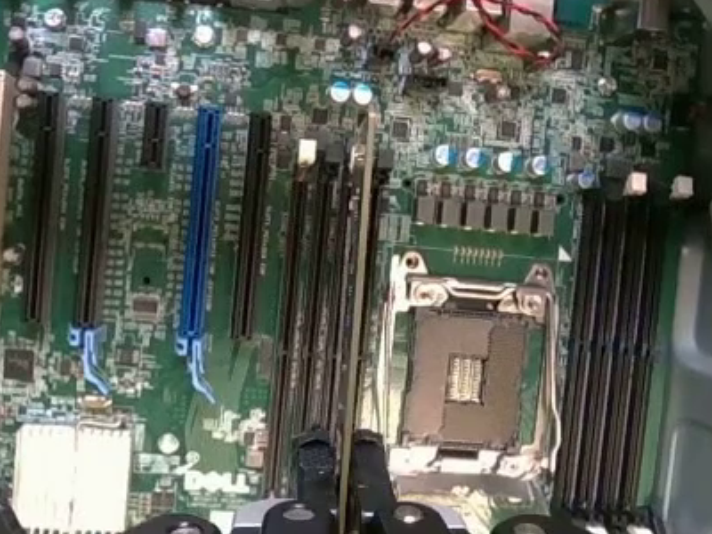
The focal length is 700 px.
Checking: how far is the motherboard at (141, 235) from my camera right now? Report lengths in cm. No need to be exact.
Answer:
28 centimetres.
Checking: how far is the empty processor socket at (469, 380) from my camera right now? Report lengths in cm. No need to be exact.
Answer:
29 centimetres.
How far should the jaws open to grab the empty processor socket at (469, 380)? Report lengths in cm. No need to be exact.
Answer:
5 centimetres.
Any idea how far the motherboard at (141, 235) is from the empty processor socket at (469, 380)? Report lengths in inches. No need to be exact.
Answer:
6 inches.
